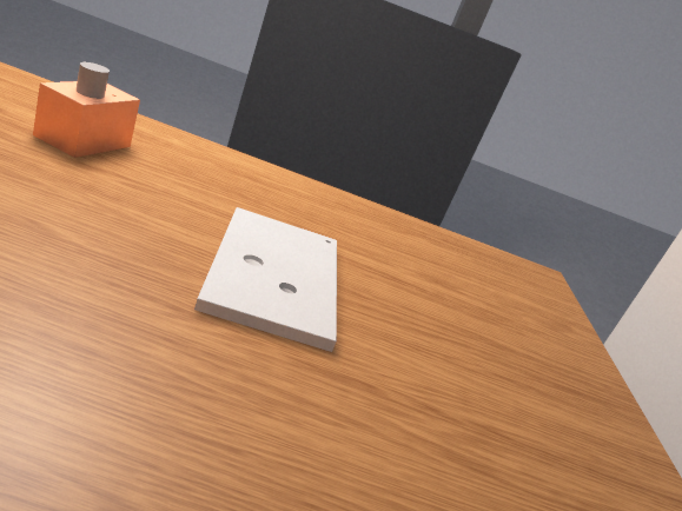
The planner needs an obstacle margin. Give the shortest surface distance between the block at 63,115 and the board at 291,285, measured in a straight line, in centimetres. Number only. 17.8
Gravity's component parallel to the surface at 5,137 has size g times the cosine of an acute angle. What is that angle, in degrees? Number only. 90
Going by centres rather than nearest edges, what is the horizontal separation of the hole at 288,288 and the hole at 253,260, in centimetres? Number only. 4.8
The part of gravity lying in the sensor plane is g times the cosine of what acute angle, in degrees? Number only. 24
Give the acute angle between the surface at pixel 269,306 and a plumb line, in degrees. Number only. 90
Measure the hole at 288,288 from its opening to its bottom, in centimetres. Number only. 0.6
